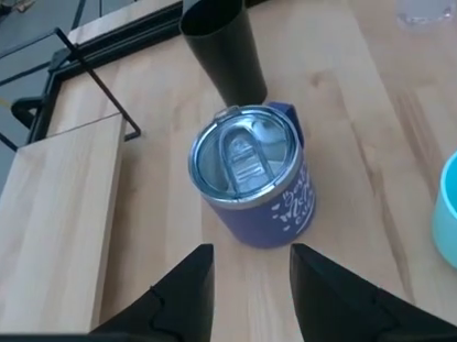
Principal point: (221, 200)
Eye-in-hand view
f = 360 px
pos of the silvery lid relative to cam, x right, y down, z forward, in cm
Answer: 2.2, -4.3, 31.0
Please state where the dark tumbler is relative to the camera as three numbers (x, y, z) in cm, using axes x right, y down, z forward.
Answer: 0.6, -15.8, 39.3
